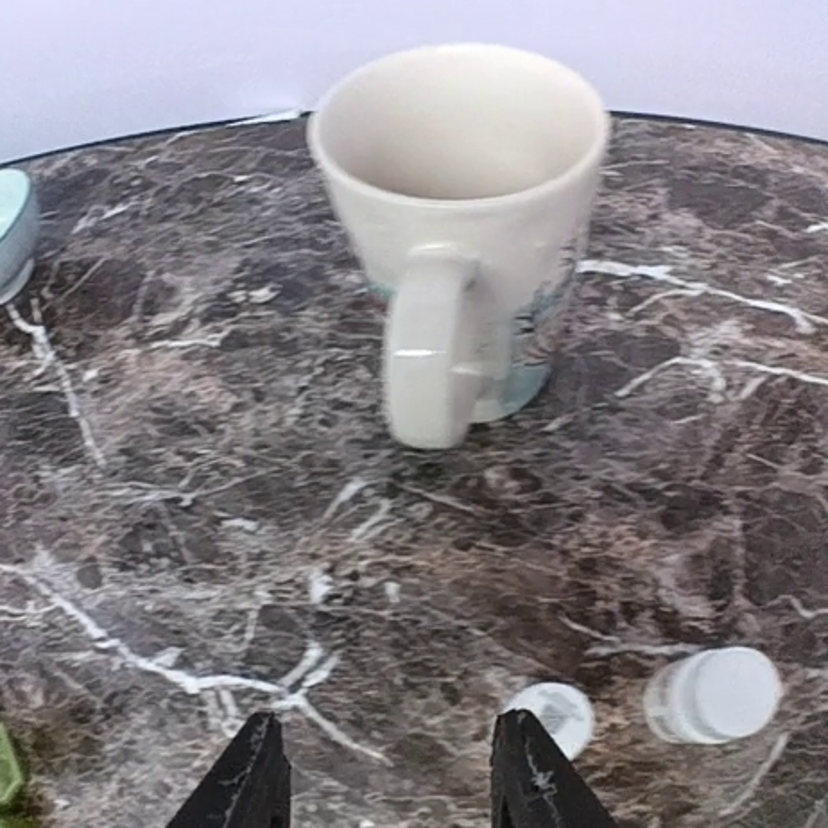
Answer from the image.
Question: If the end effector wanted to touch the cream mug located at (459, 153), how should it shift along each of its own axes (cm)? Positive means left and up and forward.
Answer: -2.5, +8.8, +17.2

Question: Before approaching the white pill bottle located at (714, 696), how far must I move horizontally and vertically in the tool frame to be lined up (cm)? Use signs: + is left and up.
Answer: -9.8, -5.3

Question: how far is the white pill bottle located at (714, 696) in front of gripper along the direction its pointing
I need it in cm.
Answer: 4.4

